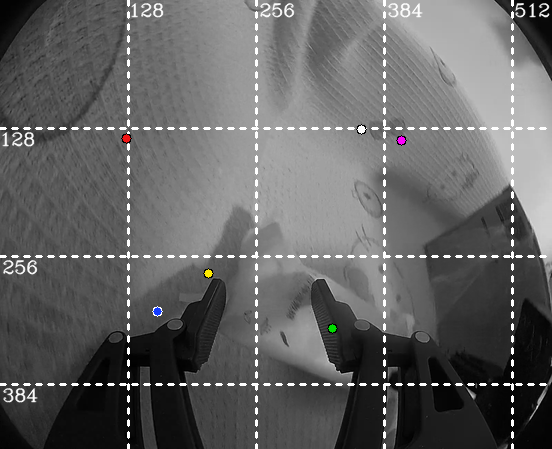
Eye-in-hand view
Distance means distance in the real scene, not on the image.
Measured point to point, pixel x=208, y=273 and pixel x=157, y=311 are 0.05 metres apart.
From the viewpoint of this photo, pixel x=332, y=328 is 0.08 metres away.
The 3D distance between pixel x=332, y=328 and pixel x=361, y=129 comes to 0.27 metres.
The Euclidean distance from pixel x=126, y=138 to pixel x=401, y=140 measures 0.33 metres.
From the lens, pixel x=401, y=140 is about 0.26 metres away.
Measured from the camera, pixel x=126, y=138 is 0.07 metres away.
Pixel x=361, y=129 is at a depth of 0.26 metres.
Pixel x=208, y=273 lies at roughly 0.14 metres from the camera.
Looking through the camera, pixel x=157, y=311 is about 0.10 metres away.
